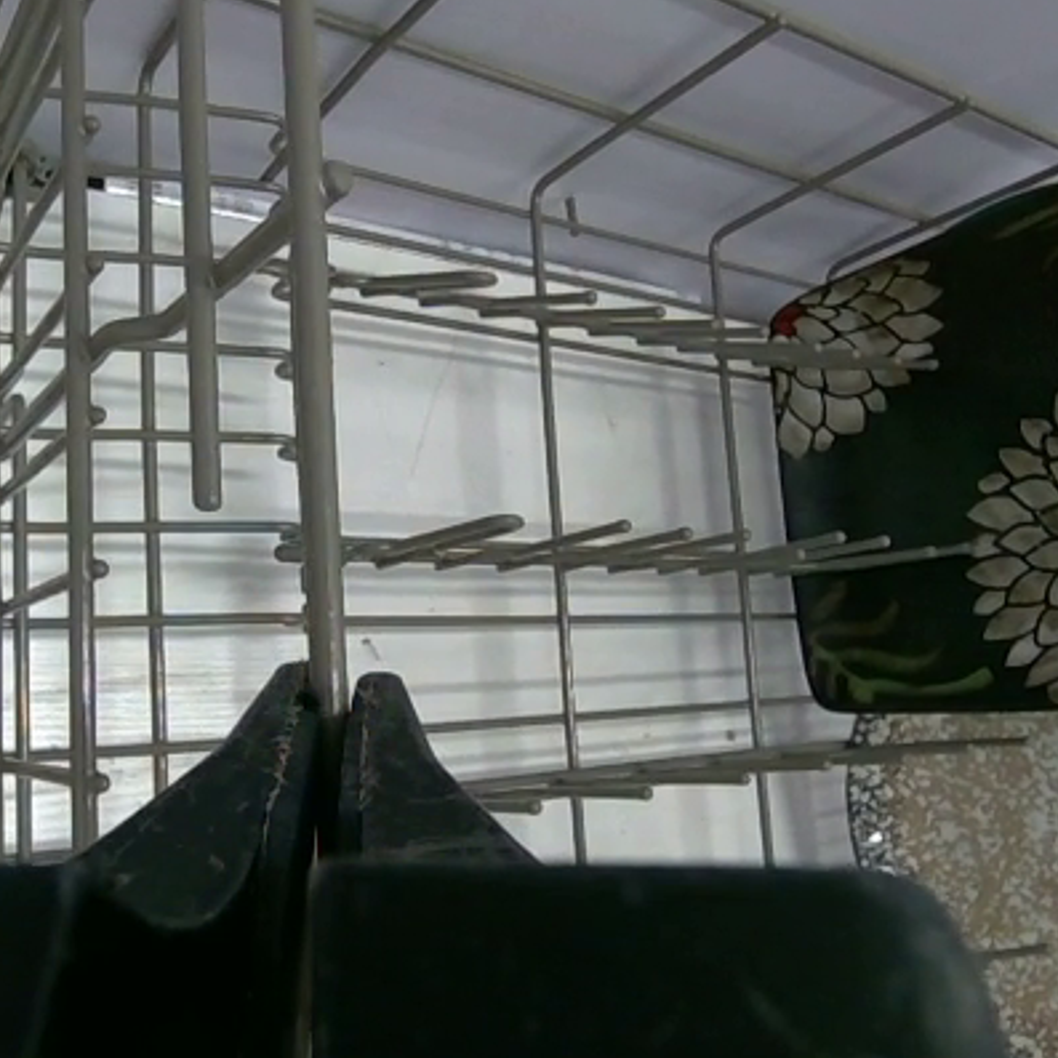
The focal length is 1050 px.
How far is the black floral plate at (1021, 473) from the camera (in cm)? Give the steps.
Physical size ≈ 19.7 cm
Endpoints: (1011, 198), (1030, 707)
Size in the image = √((1030 − 1011)² + (707 − 198)²) = 509 px
Depth = focal length × physical size / size in the image = 1050 × 19.7 / 509 = 40.6 cm
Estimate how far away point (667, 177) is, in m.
0.433
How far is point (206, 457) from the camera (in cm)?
15.7
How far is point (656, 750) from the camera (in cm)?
47.4
